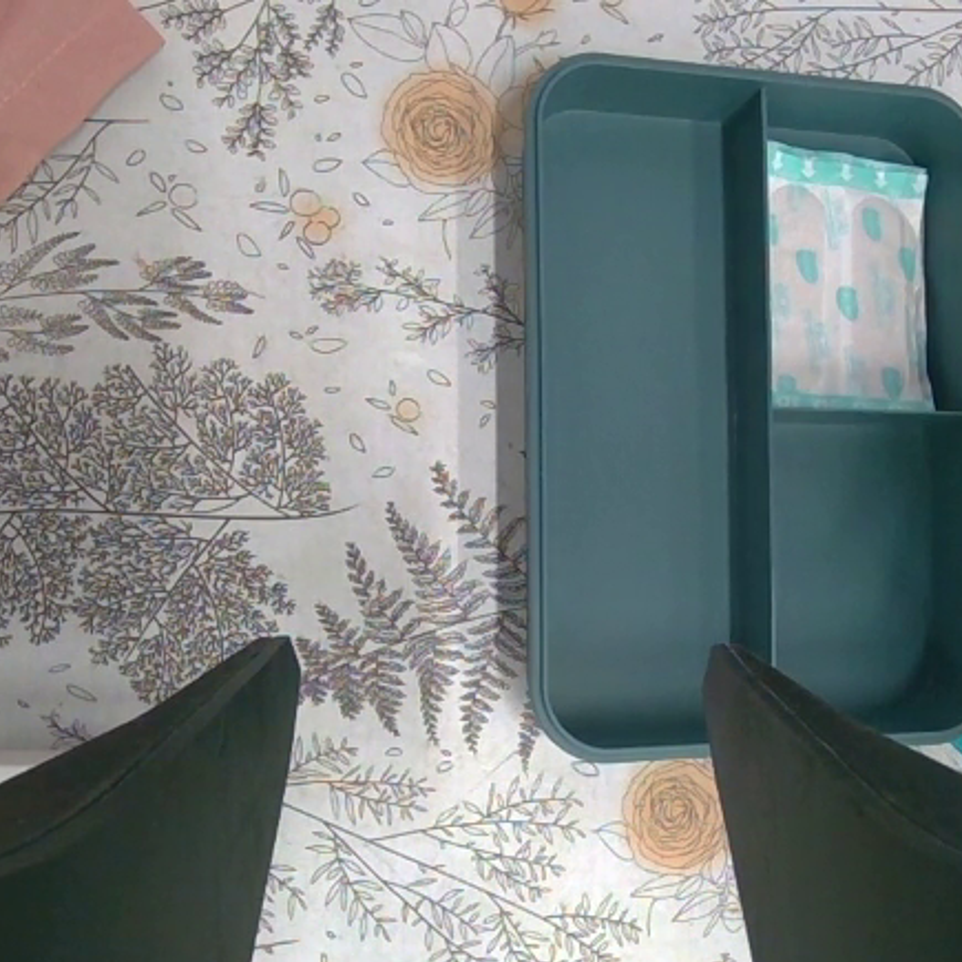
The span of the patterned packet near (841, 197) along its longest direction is 88 millimetres.
